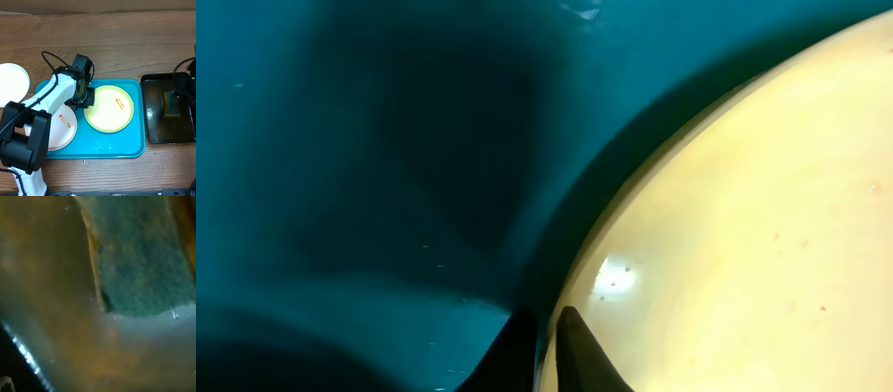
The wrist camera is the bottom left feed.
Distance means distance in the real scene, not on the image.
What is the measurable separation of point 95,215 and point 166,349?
0.336 ft

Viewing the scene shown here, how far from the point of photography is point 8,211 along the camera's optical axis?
182mm

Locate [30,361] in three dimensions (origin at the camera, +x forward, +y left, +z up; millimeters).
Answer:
(243, 42, -43)

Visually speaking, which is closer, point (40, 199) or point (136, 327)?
point (40, 199)

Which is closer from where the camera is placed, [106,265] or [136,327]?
[106,265]

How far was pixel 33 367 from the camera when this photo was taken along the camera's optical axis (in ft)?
0.806

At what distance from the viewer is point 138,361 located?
22.7cm

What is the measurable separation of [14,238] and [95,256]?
0.172 ft

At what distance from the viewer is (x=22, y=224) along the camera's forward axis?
18.5 centimetres

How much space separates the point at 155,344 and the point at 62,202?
0.099m

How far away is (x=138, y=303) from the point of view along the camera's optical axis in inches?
6.71

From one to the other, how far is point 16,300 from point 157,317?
0.269 feet

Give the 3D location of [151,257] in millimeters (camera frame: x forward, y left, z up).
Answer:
(156, -23, 16)

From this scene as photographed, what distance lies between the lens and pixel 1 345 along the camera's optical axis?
22.7 centimetres

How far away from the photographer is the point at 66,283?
203mm

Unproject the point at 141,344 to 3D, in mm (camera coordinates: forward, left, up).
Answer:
(218, -26, -29)

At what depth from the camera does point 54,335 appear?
0.750 feet

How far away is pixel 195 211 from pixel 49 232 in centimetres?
7.3

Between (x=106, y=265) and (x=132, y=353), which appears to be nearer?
(x=106, y=265)

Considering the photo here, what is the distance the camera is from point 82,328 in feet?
0.723

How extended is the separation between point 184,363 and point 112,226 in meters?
0.108

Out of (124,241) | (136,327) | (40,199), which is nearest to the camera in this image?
(124,241)

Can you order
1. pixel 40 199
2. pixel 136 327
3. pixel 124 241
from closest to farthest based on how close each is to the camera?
1. pixel 124 241
2. pixel 40 199
3. pixel 136 327
